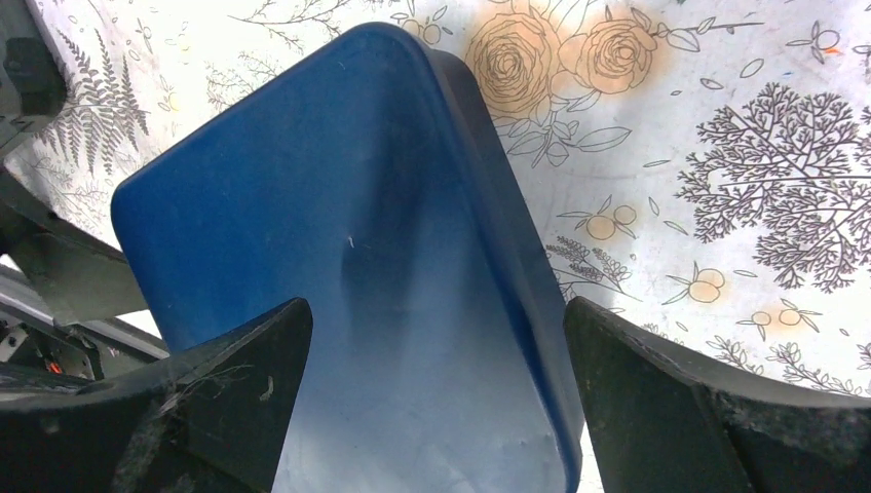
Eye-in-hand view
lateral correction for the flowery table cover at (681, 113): Right.
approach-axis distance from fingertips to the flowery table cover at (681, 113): 62 mm.
